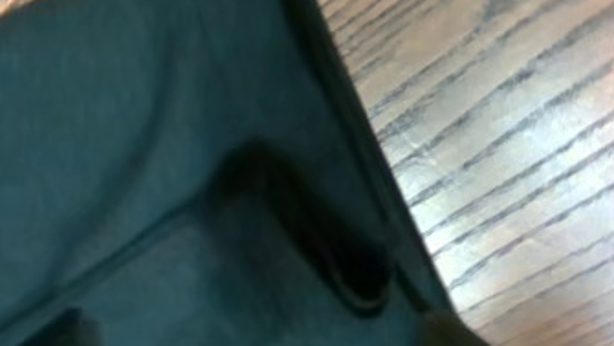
| 3D distance between the point at (292, 178) and the point at (438, 154) | 0.040 m |
| the point at (501, 107) / the point at (372, 32) distance | 0.039 m |
| 3D distance between the point at (497, 205) and the point at (266, 108) | 0.070 m |
| the point at (501, 107) range from camera | 0.158 m |
| measured depth of the point at (79, 145) | 0.166 m |
| the point at (497, 205) depth beyond the point at (372, 32) | 0.022 m |
